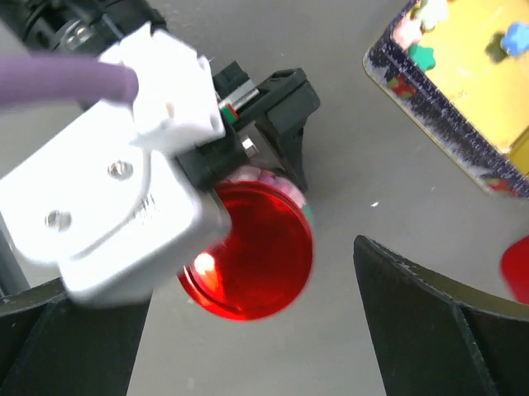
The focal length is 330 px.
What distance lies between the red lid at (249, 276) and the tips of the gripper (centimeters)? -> The red lid at (249, 276) is 1.5cm away.
